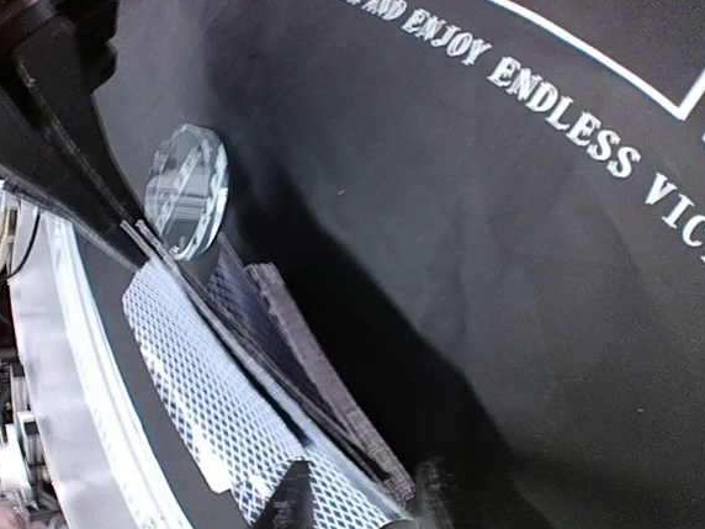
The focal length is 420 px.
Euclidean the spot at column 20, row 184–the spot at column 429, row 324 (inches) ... 5
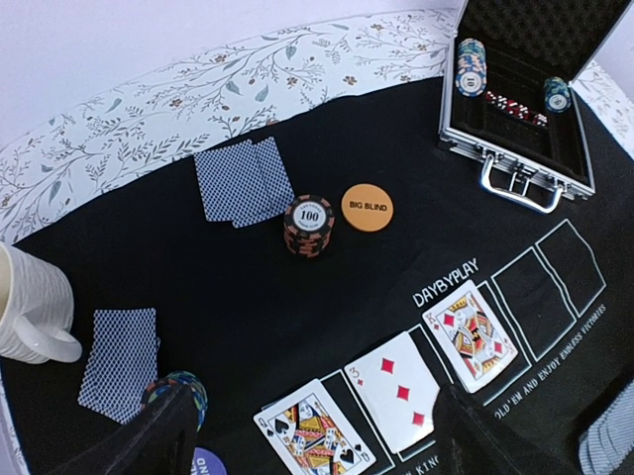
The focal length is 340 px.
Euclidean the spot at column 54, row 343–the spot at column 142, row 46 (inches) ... 14
